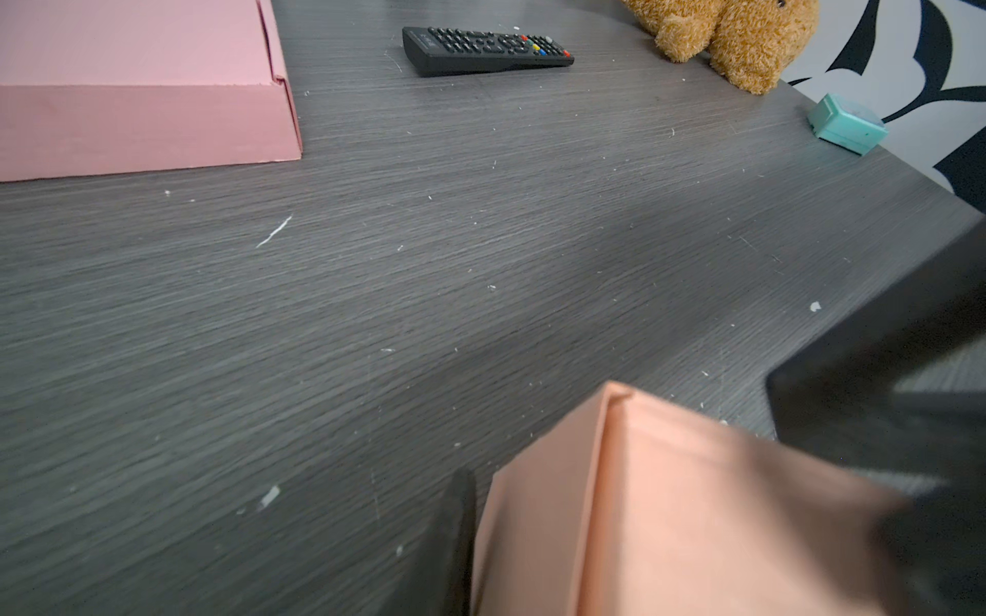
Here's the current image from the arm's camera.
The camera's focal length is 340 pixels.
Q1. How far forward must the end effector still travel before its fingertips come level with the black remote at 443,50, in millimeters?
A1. Approximately 268 millimeters.

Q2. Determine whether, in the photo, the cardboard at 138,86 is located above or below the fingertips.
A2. Above.

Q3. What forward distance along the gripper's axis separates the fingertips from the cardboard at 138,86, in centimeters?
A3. Approximately 11.6 centimeters.

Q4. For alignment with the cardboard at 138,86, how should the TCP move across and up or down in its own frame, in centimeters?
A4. 16.1 centimeters left / 9.6 centimeters up.

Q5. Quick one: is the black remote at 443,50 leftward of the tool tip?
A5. Yes.

